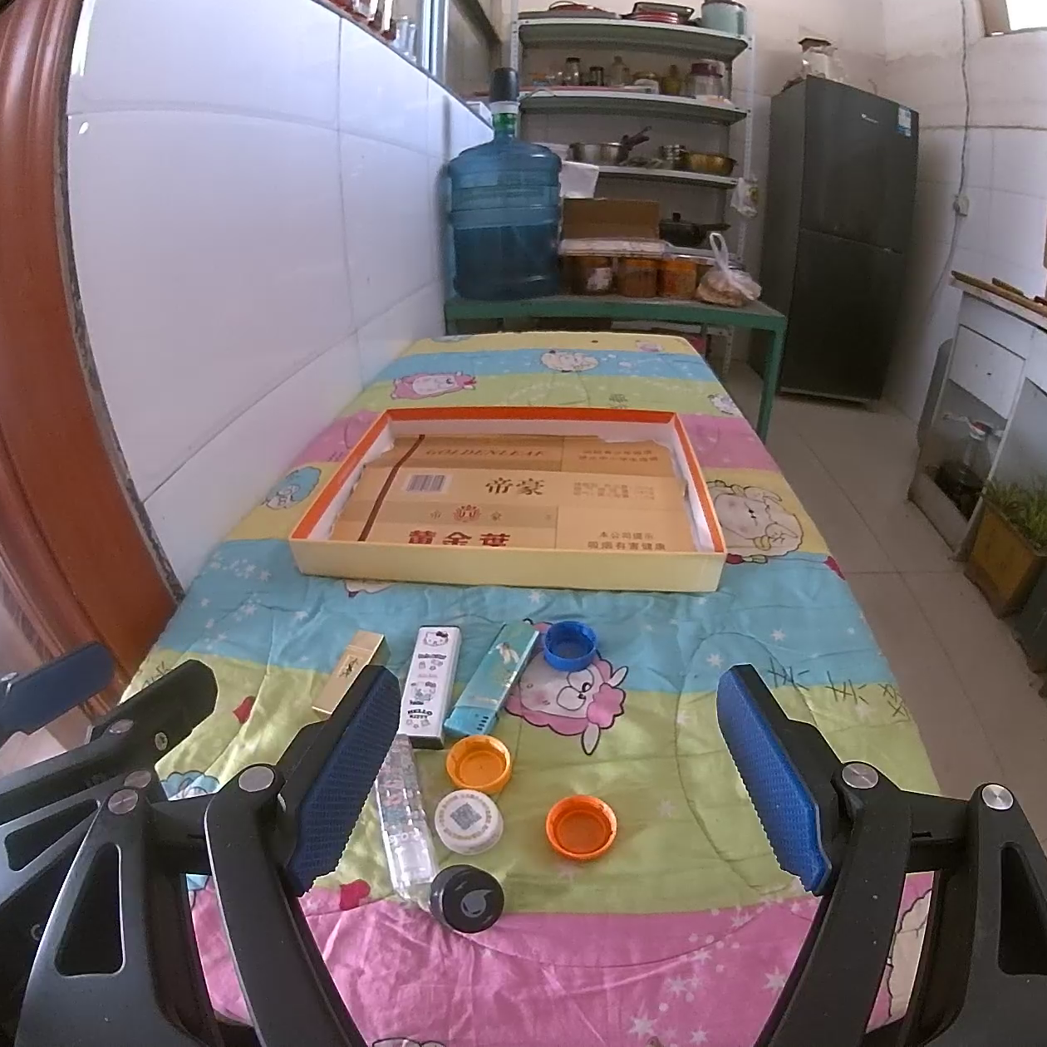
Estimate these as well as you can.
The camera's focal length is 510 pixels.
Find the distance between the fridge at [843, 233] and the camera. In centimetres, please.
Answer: Approx. 160.0 centimetres.
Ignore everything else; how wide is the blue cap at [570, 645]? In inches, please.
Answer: Approx. 1.2 inches.
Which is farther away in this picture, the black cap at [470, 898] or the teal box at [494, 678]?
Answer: The teal box.
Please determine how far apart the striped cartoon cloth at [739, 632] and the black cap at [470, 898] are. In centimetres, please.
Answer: Approx. 22.1 centimetres.
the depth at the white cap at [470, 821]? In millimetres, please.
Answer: Approx. 198 millimetres.
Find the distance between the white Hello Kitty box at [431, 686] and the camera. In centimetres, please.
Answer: Approx. 26.1 centimetres.
